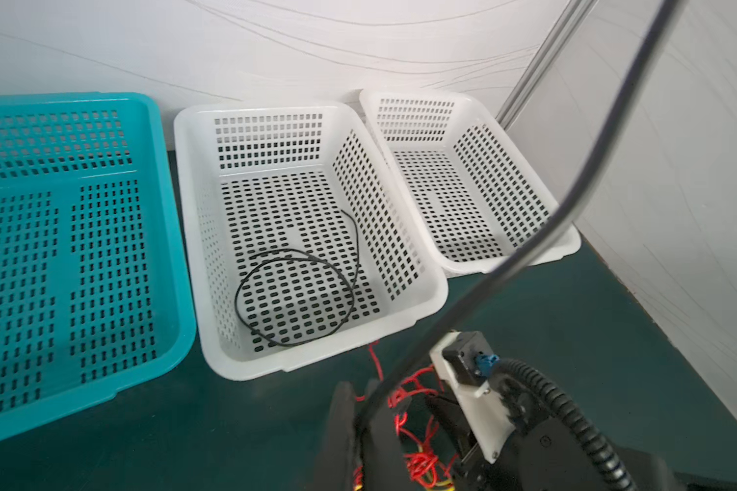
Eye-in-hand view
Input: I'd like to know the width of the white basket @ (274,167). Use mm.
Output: Approximately 264 millimetres
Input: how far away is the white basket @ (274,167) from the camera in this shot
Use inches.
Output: Approximately 21.6 inches
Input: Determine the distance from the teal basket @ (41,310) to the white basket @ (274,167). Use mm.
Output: Approximately 329 millimetres
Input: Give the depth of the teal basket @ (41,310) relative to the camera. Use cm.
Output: Approximately 36.0 centimetres
